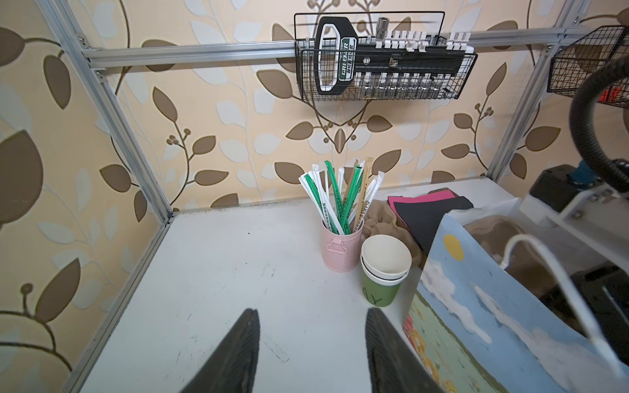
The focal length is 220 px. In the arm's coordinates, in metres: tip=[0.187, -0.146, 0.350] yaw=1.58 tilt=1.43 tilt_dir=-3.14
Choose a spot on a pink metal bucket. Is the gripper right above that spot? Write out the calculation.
Pink metal bucket: at (339, 246)
Where the gripper would land: below the image
Offset right in the image ≈ 0.062 m
Offset up in the image ≈ 0.282 m
Image right, in the arm's axes = (cos(yaw), sin(yaw)) = (cos(1.58), sin(1.58)) = (-0.009, 1.000)
Image up, in the arm's axes = (-sin(yaw), cos(yaw)) = (-1.000, -0.009)
Move = offset right * image right + offset up * image up = 0.062 * (-0.009, 1.000) + 0.282 * (-1.000, -0.009) = (-0.283, 0.059) m
Target = tip + move = (0.187, -0.146) + (-0.283, 0.059) = (-0.096, -0.087) m
Distance to move = sqrt((-0.283)^2 + 0.059^2) = 0.289 m
Lined up (within 0.02 m)? 0.289 >= 0.02, so no
